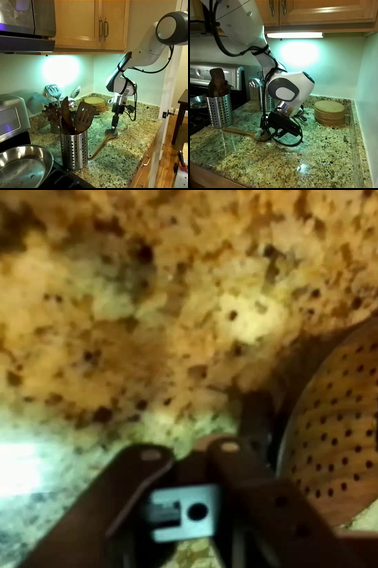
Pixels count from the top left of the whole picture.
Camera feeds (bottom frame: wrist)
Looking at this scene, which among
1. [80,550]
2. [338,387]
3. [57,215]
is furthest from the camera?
[338,387]

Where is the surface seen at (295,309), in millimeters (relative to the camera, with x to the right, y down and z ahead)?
(34, -22, 157)

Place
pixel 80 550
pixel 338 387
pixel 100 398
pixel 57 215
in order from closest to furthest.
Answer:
1. pixel 80 550
2. pixel 57 215
3. pixel 100 398
4. pixel 338 387

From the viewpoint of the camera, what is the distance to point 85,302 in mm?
125

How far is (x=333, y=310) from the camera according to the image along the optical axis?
16.5 cm

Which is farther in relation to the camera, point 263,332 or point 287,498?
point 263,332

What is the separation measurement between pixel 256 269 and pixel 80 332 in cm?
5.3

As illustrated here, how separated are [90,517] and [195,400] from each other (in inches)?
2.43

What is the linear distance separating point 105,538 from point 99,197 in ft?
0.243

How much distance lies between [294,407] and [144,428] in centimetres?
5.2

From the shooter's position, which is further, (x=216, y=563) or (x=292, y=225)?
(x=216, y=563)

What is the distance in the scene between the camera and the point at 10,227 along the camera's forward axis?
11.1cm

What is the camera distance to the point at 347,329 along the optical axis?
0.564 ft

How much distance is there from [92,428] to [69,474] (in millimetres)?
15

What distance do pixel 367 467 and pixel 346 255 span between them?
3.28 inches

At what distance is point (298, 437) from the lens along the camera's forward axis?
0.172 meters

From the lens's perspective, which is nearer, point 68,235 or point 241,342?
point 68,235

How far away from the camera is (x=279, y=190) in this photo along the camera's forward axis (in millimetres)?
137

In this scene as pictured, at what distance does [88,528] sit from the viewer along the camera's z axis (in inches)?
3.75

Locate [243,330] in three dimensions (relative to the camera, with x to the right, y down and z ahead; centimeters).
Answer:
(1.7, -1.5, 15.1)

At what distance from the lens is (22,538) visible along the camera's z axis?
0.144 m

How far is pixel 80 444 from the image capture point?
0.463 feet

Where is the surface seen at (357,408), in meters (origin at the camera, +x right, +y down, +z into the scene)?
(0.061, 0.011, 0.178)
